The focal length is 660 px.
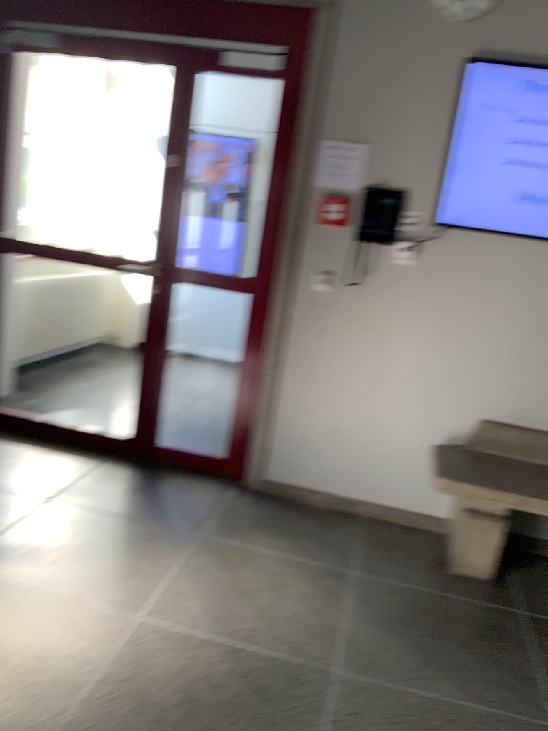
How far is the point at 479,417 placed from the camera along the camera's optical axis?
10.6ft

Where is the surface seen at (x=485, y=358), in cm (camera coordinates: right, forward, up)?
(102, 319, 3)

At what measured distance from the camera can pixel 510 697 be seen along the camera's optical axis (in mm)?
2169

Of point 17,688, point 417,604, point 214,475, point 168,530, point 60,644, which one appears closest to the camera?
point 17,688

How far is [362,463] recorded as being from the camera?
3401 millimetres

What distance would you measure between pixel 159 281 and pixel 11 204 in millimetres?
1079

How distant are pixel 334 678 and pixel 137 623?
69cm

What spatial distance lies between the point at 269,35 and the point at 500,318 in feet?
5.69

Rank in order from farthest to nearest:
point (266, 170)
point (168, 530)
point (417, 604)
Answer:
1. point (266, 170)
2. point (168, 530)
3. point (417, 604)

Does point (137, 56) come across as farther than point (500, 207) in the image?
Yes

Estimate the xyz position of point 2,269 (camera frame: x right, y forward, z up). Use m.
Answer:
(-1.54, 3.75, 0.55)

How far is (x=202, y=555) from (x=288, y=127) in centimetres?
203

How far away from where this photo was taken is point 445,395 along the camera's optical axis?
3254 mm

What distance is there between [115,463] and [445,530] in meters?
1.77

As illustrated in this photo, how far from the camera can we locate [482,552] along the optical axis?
9.47 ft

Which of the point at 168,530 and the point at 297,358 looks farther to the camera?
the point at 297,358

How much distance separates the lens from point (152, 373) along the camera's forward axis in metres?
3.61

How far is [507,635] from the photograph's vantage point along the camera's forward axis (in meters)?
2.53

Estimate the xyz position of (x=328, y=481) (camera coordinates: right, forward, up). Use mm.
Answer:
(285, 3458, -607)

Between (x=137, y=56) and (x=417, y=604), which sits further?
(x=137, y=56)

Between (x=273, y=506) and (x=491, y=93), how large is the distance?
2.19 m

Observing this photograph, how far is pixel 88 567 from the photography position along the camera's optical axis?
2526 mm

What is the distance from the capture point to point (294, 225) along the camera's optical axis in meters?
3.27
